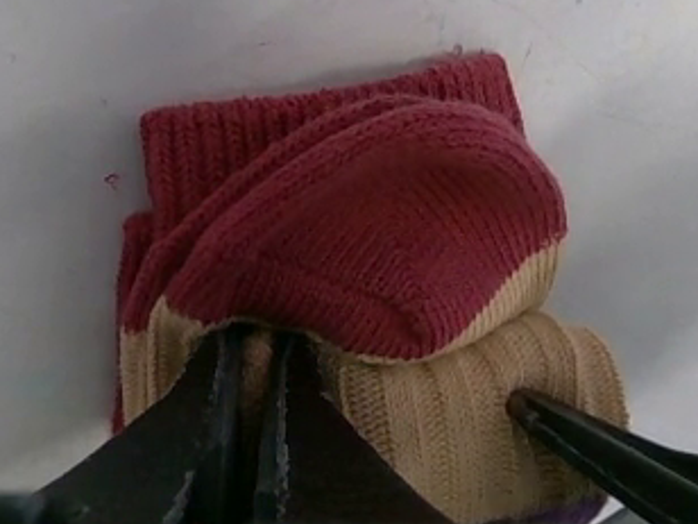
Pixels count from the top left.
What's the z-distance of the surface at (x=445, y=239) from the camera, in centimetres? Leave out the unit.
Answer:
14.9
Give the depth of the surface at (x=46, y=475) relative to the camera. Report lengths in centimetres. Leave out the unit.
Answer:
15.7
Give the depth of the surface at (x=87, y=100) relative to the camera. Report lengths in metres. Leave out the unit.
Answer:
0.133
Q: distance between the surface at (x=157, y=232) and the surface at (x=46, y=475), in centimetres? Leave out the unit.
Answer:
5.2
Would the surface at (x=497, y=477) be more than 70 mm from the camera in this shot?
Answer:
yes
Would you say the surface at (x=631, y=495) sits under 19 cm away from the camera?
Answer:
yes
